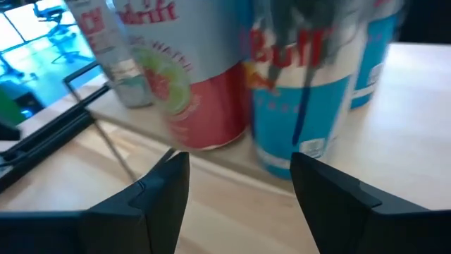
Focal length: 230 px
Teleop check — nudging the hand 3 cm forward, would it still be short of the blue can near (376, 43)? Yes.
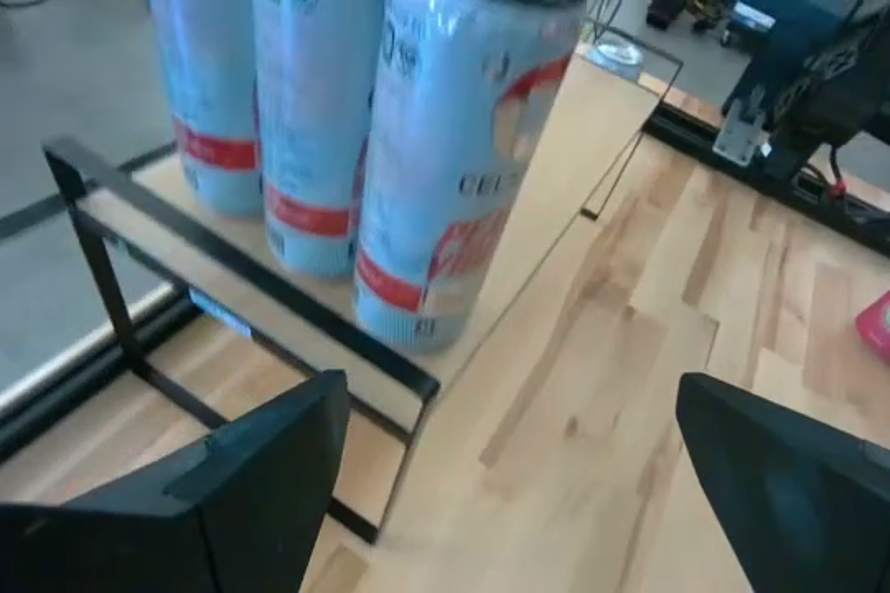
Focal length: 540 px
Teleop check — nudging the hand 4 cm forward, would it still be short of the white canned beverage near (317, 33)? Yes.
